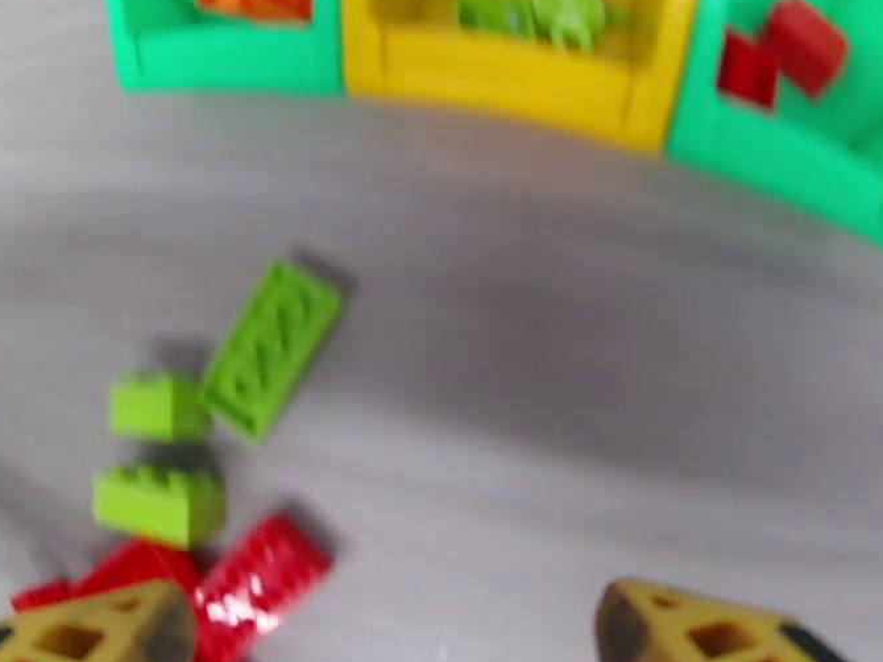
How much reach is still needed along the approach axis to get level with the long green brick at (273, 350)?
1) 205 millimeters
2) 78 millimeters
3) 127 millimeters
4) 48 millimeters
3)
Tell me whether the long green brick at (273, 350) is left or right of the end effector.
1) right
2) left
2)
